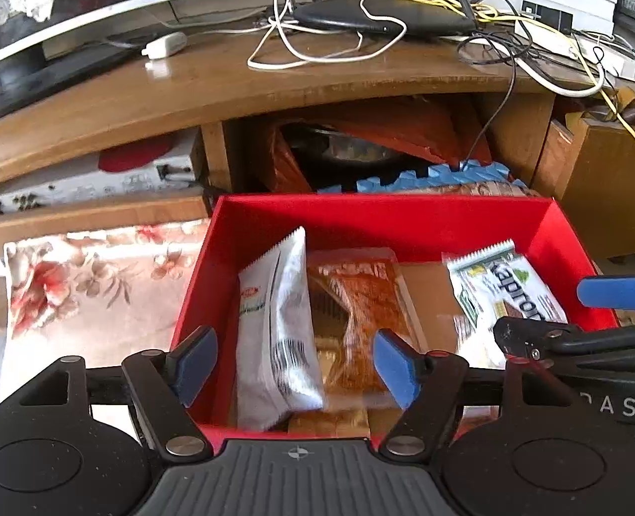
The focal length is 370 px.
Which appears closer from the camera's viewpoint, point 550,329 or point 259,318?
point 550,329

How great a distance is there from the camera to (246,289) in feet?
0.953

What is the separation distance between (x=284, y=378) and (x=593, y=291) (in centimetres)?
18.9

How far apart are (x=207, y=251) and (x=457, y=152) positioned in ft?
1.132

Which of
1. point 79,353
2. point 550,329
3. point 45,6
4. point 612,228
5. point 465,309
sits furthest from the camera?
point 612,228

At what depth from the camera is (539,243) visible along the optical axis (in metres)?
0.294

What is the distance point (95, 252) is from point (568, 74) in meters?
0.599

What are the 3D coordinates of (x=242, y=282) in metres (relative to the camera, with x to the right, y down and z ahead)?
(-0.060, 0.020, 0.296)

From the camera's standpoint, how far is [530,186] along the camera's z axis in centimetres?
50.4

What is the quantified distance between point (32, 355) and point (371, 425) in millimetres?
287

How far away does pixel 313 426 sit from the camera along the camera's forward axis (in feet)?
0.709

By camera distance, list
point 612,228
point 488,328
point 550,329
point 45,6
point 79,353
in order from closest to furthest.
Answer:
point 550,329, point 488,328, point 79,353, point 45,6, point 612,228

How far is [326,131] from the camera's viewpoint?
0.417m

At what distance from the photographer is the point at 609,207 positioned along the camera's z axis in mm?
404

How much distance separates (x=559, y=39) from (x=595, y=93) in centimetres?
16.4

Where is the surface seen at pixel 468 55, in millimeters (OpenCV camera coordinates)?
(170, -223, 346)

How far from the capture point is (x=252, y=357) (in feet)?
0.771

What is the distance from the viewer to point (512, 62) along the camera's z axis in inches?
12.27

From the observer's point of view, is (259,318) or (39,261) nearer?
(259,318)

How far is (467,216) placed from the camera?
28.8cm

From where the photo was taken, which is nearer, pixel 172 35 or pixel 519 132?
pixel 172 35

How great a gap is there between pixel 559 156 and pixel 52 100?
0.673 m

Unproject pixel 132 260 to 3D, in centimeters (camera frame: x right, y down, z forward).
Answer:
(-17.9, 0.4, 33.2)
